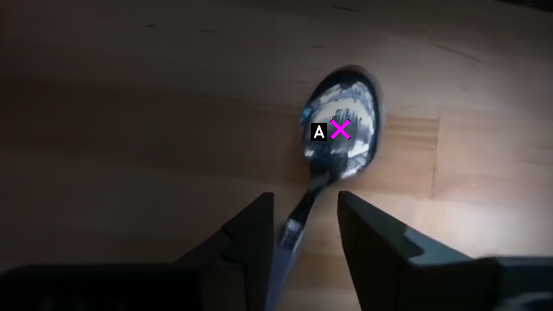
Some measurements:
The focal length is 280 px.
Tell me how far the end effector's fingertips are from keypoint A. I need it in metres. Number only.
0.033
